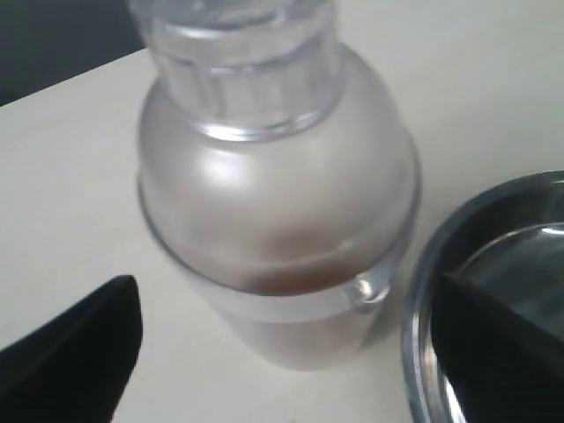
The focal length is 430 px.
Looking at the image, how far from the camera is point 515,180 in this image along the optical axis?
0.852ft

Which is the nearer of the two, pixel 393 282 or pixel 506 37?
pixel 393 282

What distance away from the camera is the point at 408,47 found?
0.39 m

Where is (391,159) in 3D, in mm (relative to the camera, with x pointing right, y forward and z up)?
(83, 323, 24)

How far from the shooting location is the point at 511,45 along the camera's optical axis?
0.38m

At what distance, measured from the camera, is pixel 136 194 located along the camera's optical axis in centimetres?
32.4

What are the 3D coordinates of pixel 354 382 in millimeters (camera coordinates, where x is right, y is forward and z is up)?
(41, 244, -107)

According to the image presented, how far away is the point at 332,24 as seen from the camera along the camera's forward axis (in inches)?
16.09

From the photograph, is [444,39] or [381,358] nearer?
[381,358]

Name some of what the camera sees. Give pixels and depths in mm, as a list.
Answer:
- bottle (273, 195): 314 mm

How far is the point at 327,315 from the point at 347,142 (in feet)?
0.45

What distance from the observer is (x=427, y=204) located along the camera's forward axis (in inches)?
11.86

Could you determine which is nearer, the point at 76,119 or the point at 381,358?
the point at 381,358

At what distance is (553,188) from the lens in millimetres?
256

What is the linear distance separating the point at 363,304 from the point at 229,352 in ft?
0.28

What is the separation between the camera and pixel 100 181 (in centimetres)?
33.2

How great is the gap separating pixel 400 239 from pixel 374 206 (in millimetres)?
29

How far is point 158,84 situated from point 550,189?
0.31 metres
